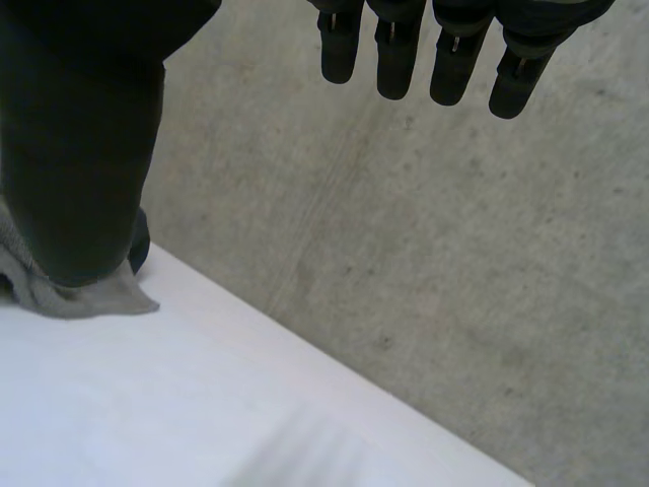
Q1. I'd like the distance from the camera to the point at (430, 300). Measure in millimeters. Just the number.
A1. 655

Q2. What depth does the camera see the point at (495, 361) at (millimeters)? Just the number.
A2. 623

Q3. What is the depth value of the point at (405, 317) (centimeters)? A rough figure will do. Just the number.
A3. 67

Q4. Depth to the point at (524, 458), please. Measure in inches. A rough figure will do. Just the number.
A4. 24

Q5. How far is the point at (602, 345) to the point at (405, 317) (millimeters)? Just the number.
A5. 286

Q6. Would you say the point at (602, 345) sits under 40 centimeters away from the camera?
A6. No.

